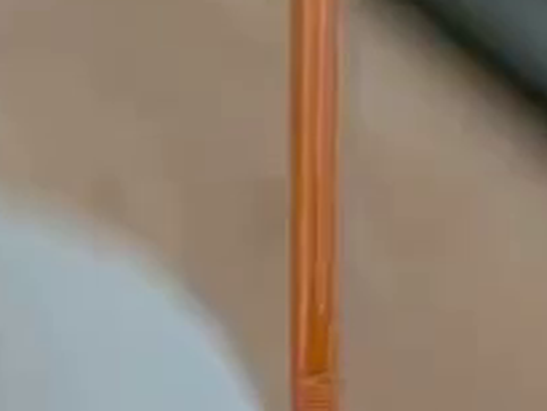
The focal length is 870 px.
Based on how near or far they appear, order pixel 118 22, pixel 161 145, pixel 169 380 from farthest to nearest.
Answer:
pixel 118 22 > pixel 161 145 > pixel 169 380

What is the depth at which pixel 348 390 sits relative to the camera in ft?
0.998

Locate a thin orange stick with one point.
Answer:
[313,236]

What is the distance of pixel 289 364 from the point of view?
1.025ft

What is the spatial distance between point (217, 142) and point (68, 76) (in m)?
0.095

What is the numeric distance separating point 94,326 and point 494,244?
0.161 metres

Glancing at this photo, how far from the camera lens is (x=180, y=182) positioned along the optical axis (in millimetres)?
382

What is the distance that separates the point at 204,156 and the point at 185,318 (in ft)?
0.304

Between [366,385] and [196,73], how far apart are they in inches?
7.71

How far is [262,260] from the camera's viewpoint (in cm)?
34.9

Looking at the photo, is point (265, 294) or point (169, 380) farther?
point (265, 294)

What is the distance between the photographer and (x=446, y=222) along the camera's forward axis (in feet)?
1.173

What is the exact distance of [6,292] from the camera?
34.1cm

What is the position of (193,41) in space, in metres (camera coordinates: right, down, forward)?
(-0.042, -0.082, 0.452)

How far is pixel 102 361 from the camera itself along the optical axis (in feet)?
1.036

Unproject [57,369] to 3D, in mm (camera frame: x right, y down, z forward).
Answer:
(-81, 61, 314)

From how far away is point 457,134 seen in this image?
394mm

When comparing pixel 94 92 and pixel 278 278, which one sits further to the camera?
pixel 94 92
